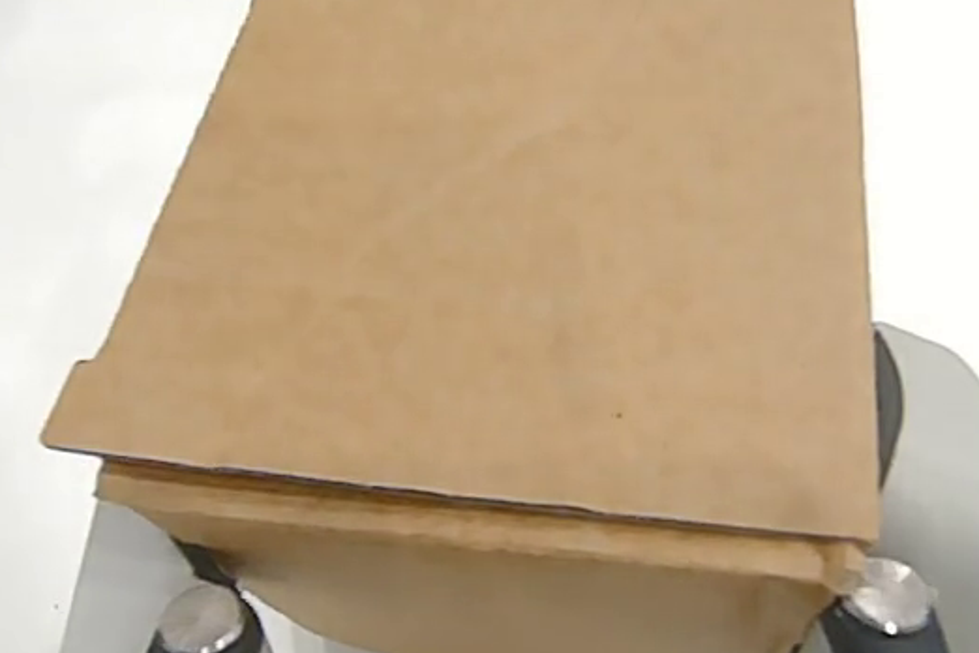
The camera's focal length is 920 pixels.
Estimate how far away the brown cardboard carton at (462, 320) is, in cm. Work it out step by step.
True size ≈ 7.6 cm
Edge pixels: (119, 310), (872, 333)
Size in pixels = √((872 - 119)² + (333 - 310)²) = 753 px
Depth = focal length · true size / size in pixels = 920 · 7.6 / 753 = 9.3 cm
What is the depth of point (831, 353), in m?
0.088
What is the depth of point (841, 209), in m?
0.096
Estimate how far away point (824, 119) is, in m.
0.102
